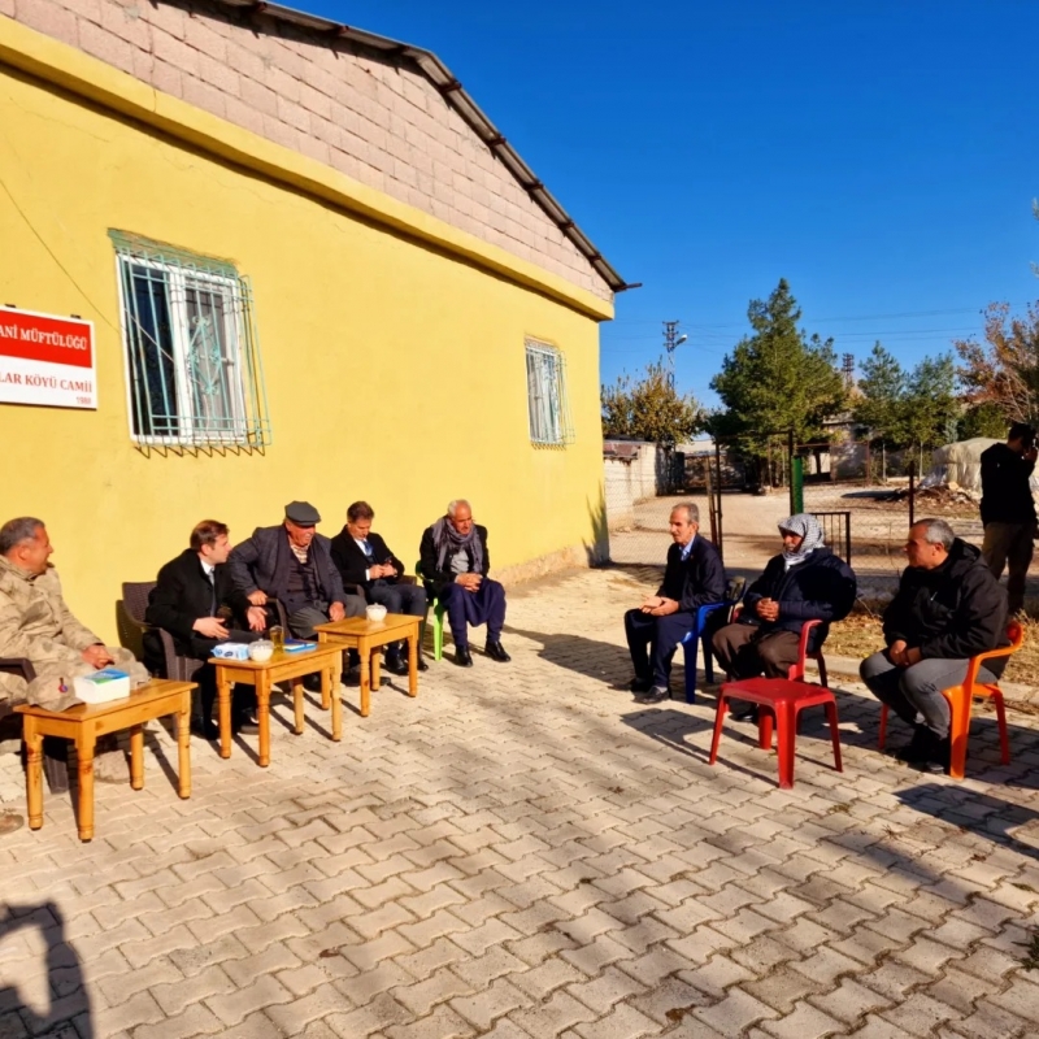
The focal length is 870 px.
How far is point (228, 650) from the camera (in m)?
4.62
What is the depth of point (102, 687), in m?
3.78
